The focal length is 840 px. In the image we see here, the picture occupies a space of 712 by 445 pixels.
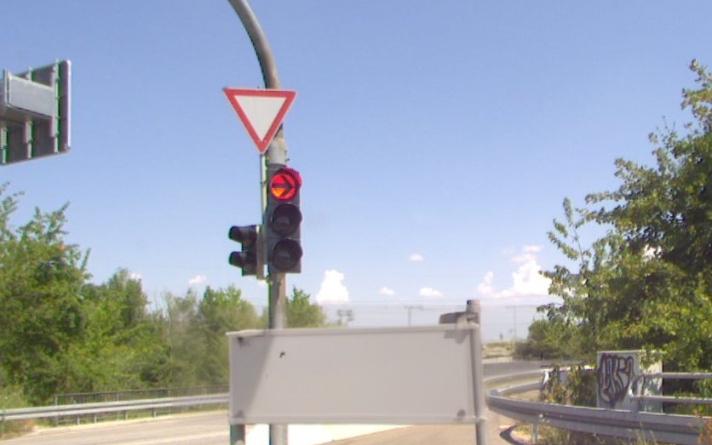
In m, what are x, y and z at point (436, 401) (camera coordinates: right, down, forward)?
(0.46, 0.98, 4.74)

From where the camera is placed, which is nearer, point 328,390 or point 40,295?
point 328,390

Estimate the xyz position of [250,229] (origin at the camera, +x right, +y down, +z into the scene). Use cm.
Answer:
(-116, 10, 1003)

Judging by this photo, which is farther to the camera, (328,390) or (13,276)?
(13,276)

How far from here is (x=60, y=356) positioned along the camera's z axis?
1494 inches

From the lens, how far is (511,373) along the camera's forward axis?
197 inches

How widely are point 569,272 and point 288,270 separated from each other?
417 inches

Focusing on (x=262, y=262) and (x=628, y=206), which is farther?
(x=628, y=206)

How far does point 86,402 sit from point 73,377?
3525mm

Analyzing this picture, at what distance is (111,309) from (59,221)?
595 centimetres

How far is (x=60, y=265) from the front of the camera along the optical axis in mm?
36214

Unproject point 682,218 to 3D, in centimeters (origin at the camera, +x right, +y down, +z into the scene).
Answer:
(472, -11, 1167)

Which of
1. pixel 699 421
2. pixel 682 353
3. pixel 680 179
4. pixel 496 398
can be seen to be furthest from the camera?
pixel 680 179

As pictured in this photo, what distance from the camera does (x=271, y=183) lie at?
9809 mm

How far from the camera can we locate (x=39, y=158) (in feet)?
70.7

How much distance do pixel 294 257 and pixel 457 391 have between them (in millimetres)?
5133

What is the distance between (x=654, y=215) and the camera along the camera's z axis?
11.2 metres

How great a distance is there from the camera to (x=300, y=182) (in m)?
9.96

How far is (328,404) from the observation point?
14.7 ft

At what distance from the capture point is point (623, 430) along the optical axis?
922 centimetres

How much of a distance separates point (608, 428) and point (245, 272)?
15.1 feet

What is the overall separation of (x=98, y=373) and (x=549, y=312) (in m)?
22.6

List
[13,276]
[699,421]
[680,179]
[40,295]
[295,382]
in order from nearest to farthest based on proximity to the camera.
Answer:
[295,382] → [699,421] → [680,179] → [13,276] → [40,295]
